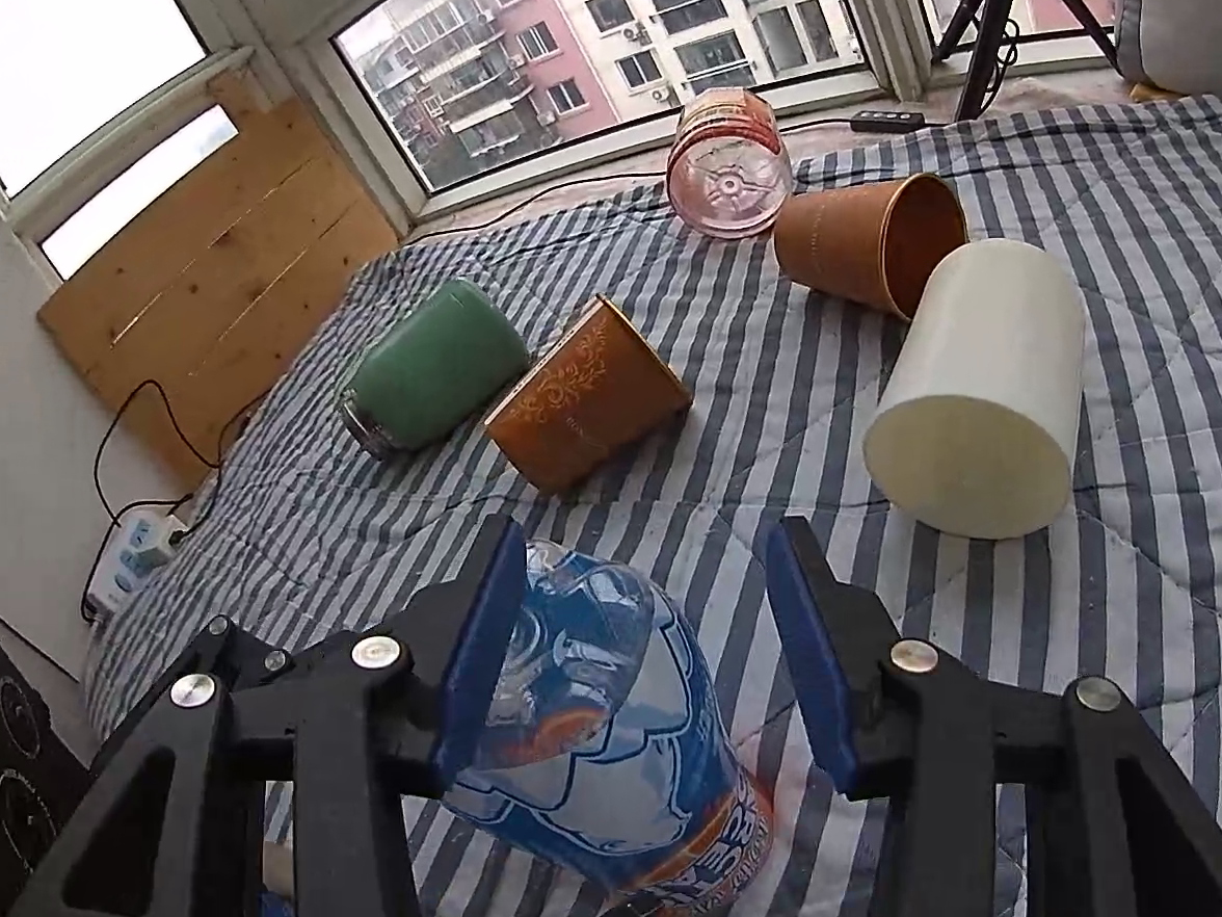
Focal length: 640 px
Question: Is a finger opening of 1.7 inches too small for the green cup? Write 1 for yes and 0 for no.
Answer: 1

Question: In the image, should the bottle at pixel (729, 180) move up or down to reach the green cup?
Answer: down

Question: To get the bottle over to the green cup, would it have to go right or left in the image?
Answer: left

